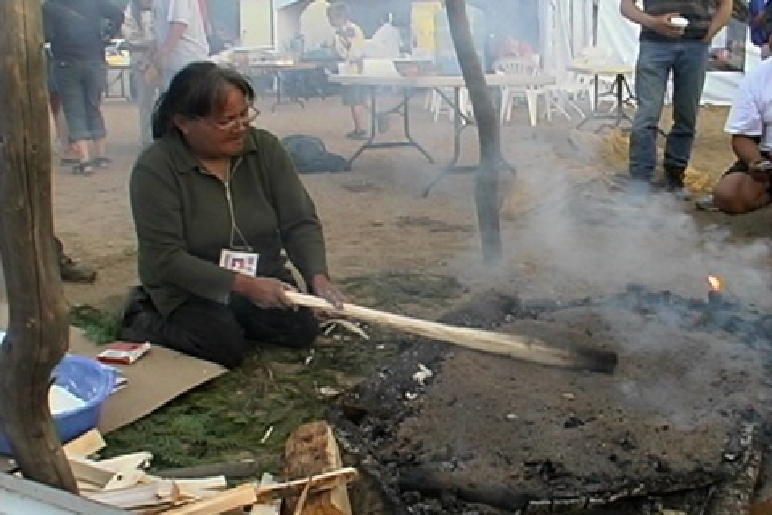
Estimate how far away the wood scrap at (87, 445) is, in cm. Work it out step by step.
Endpoints: (66, 454), (102, 435)
Actual size ≈ 12.4 cm
Apparent size = √((102 - 66)² + (454 - 435)²) = 41 px
Focal length ≈ 950 px
Distance = focal length × actual size / apparent size = 950 × 12.4 / 41 = 287.3 cm
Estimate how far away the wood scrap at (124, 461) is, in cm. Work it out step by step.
Endpoints: (98, 464), (153, 455)
Actual size ≈ 16.2 cm
Apparent size = √((153 - 98)² + (464 - 455)²) = 56 px
Distance = focal length × actual size / apparent size = 950 × 16.2 / 56 = 274.8 cm
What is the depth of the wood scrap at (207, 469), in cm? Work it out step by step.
Endpoints: (157, 475), (259, 464)
Actual size ≈ 29.9 cm
Apparent size = √((259 - 157)² + (475 - 464)²) = 103 px
Distance = focal length × actual size / apparent size = 950 × 29.9 / 103 = 275.8 cm
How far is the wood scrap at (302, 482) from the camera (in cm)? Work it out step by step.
Endpoints: (257, 494), (357, 471)
Actual size ≈ 24.2 cm
Apparent size = √((357 - 257)² + (494 - 471)²) = 103 px
Distance = focal length × actual size / apparent size = 950 × 24.2 / 103 = 223.2 cm
